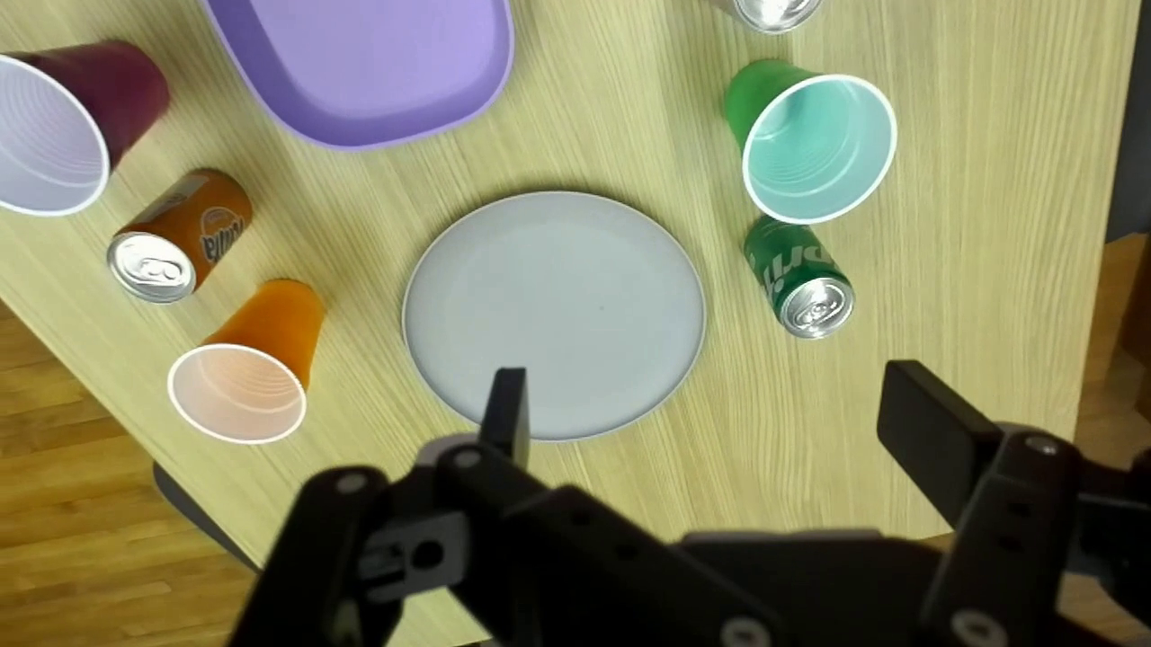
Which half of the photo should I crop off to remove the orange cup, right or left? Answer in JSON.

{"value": "left"}

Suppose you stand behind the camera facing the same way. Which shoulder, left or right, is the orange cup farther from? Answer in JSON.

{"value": "right"}

